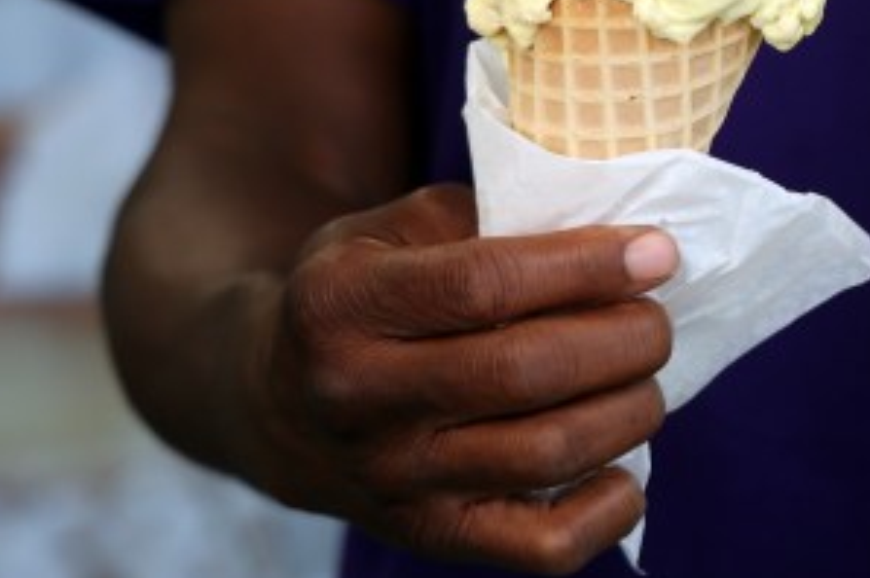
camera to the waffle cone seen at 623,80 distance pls 46.7 inches
